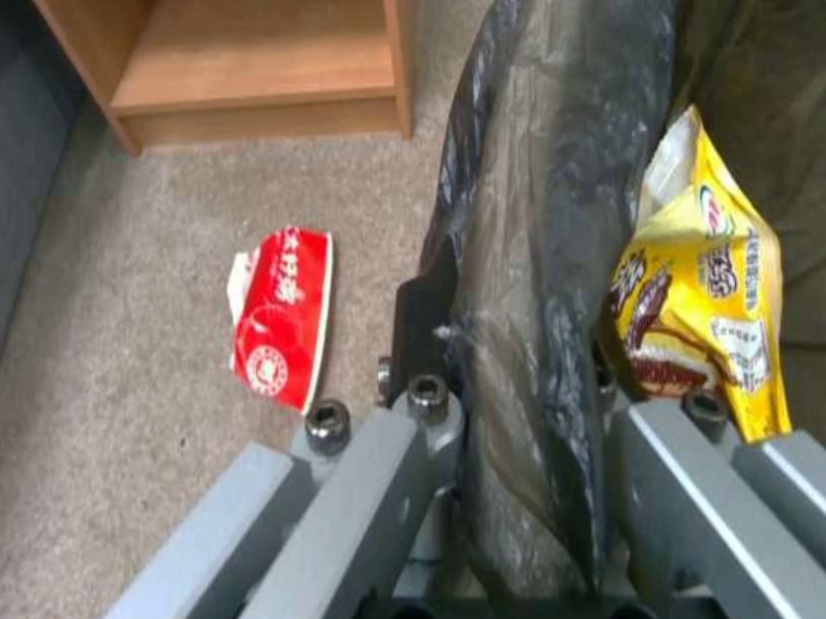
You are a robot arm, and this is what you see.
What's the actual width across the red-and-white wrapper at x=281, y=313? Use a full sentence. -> In reality, the red-and-white wrapper at x=281, y=313 is 3.9 inches wide.
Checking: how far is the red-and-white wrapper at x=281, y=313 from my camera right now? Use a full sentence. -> Seen from the camera, the red-and-white wrapper at x=281, y=313 lies at a depth of 20.9 inches.
